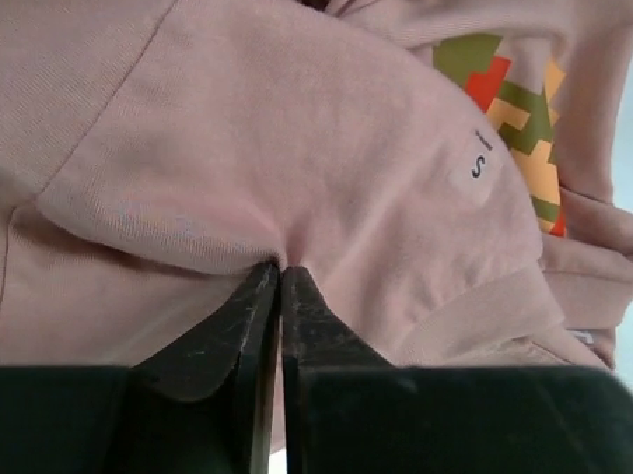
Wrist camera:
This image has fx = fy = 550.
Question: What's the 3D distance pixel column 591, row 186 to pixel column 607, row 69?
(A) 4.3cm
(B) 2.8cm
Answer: A

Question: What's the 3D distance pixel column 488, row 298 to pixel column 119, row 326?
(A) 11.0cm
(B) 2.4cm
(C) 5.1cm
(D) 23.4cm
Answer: A

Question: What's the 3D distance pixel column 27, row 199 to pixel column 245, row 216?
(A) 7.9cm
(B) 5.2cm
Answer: B

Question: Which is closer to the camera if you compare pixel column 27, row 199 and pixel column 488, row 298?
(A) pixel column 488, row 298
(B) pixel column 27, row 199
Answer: B

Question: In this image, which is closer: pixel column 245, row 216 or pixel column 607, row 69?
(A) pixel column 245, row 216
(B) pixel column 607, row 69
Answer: A

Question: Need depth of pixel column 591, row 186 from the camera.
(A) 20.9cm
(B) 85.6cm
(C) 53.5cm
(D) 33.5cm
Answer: A

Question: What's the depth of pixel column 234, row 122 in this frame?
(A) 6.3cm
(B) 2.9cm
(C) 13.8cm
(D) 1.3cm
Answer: C

